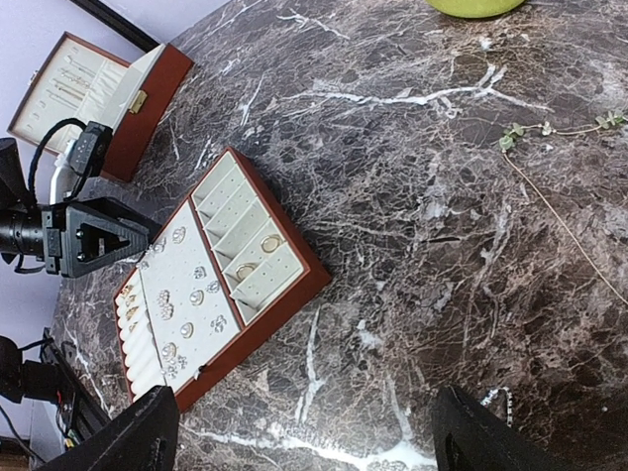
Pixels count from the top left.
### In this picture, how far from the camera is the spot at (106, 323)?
363 mm

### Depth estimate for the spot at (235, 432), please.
205 mm

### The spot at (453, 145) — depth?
189 mm

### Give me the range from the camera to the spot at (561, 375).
118 mm

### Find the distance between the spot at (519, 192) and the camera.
158 mm

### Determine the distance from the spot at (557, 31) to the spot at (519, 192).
135 mm

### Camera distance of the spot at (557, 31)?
166 mm

